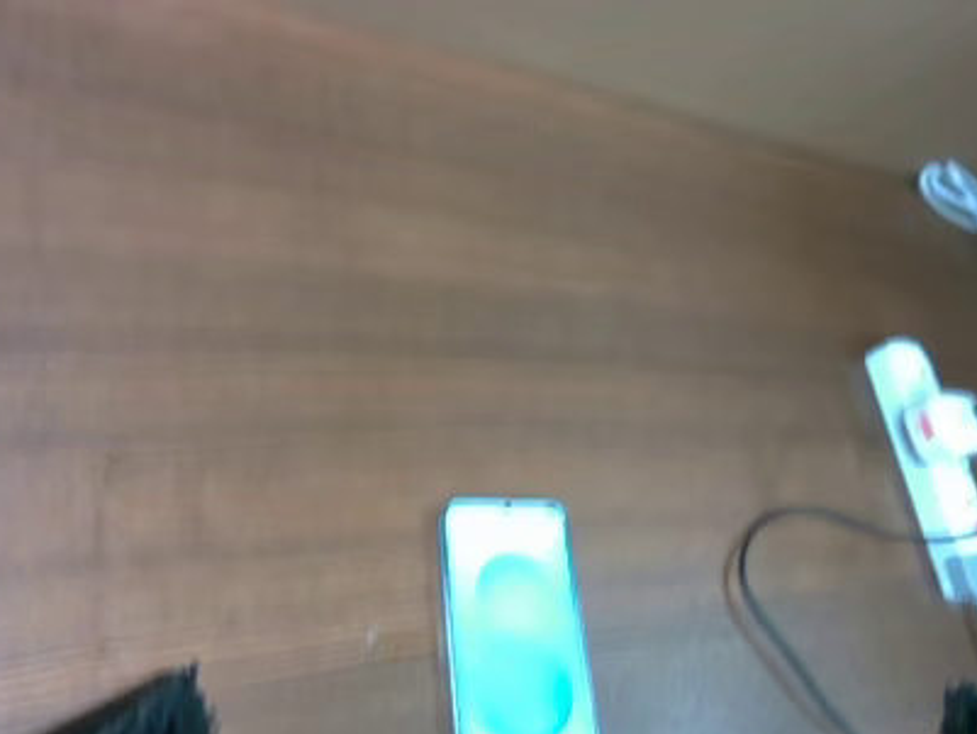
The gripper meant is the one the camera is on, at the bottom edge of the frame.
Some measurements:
i need the depth for the phone at (525, 708)

Looks like 14.7 inches.

Is the phone at (525, 708) leftwards compared to the claw?

Yep.

